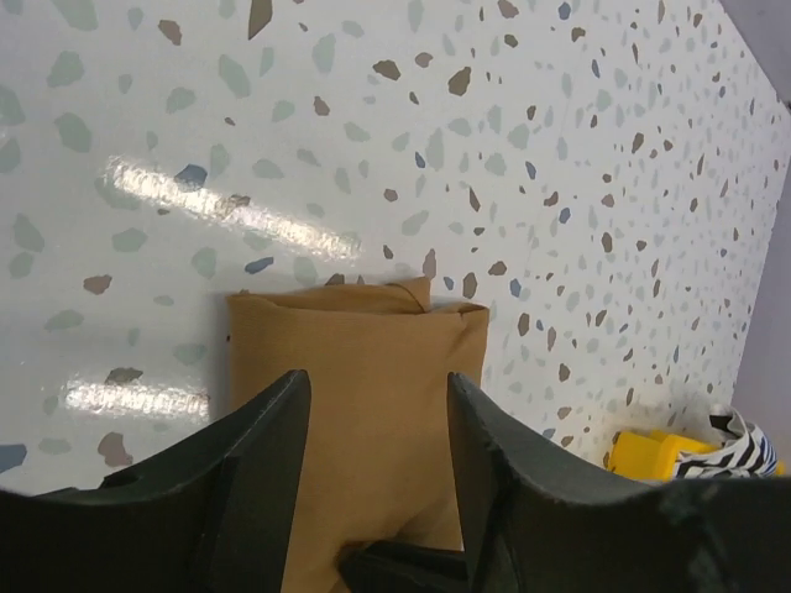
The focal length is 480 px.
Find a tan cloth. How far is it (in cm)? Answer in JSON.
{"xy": [377, 355], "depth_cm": 26.9}
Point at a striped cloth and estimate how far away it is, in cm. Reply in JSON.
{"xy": [748, 456], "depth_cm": 51.2}
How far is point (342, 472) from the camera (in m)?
0.26
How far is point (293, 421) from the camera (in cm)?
12.1
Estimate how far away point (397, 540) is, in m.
0.29
